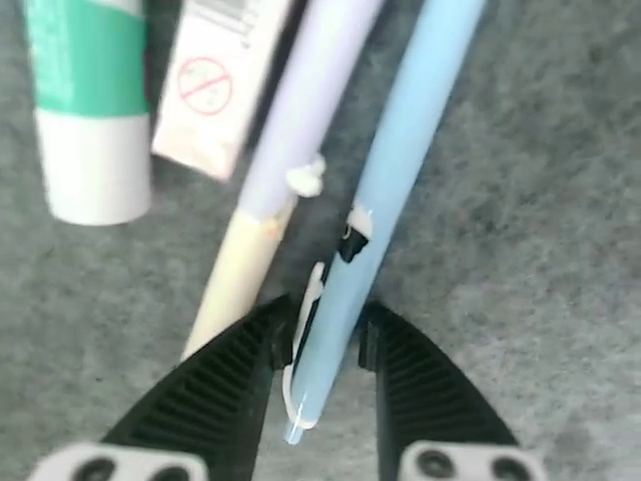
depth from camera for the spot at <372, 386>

About 12.9 cm from the camera.

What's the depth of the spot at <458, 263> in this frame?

About 11.1 cm from the camera.

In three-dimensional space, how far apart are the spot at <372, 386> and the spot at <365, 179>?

Close to 6.3 cm.

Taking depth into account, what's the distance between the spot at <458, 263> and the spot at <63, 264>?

My estimate is 9.9 cm.

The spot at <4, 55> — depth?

Around 9.5 cm.

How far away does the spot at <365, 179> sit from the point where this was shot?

Somewhere near 9.8 cm.

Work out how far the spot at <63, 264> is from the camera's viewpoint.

Looks like 11.5 cm.

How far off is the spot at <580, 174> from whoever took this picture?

The depth is 10.0 cm.

